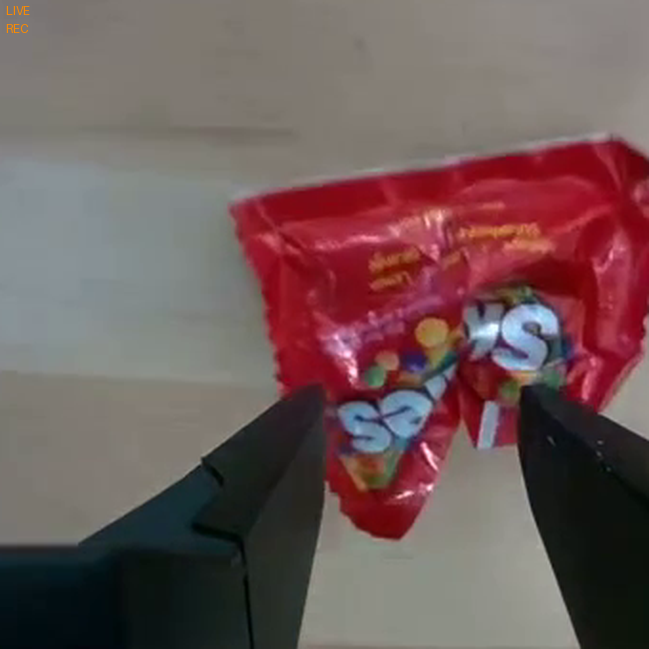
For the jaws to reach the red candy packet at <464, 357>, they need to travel 0.5 cm to the right, 0.6 cm up and 1.2 cm forward.
